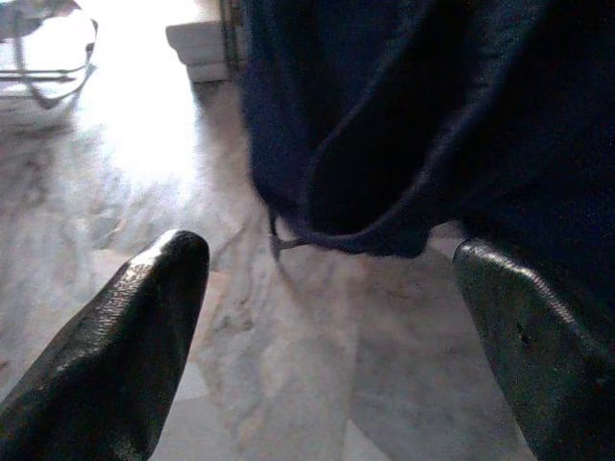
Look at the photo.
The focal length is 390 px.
| less depth (the point at (89, 254) vs the marble floor at (289, 365)) | The marble floor at (289, 365). |
| the point at (310, 370) observed depth | 29 inches. |
| camera depth of the point at (77, 362) | 2 inches. |
| nearer the camera, the point at (402, 440) or the point at (597, 360) | The point at (597, 360). |
| the point at (116, 242) camera depth | 35 inches. |
| the point at (290, 254) depth estimate | 35 inches. |
